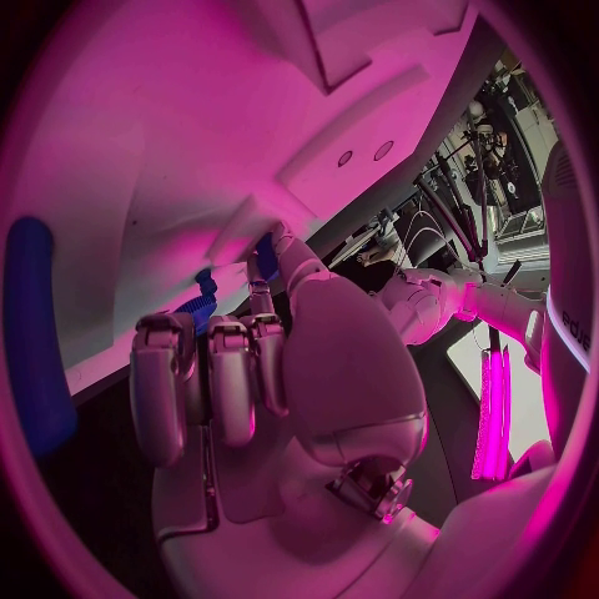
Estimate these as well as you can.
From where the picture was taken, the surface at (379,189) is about 25 centimetres away.
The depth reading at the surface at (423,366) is 189 centimetres.
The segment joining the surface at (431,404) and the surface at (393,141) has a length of 227 centimetres.
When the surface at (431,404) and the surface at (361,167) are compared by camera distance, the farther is the surface at (431,404).
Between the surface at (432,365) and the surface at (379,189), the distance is 249 centimetres.
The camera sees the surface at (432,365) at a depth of 179 centimetres.
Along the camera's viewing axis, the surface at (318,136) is 8 centimetres out.
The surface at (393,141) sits 10 centimetres from the camera.
